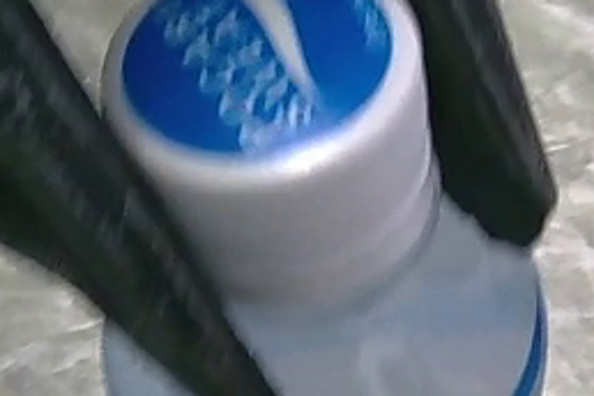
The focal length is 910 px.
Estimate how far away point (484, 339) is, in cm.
10.9
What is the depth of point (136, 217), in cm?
7.7
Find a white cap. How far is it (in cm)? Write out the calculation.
Location: (263, 81)
Edge pixels: (168, 203), (418, 37)
Size in pixels = sqrt((418 - 168)**2 + (203 - 37)**2) = 300 px
Actual size ~ 2.6 cm
Distance from the camera = focal length * actual size / size in pixels = 910 * 2.6 / 300 = 7.9 cm
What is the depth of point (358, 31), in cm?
8.0
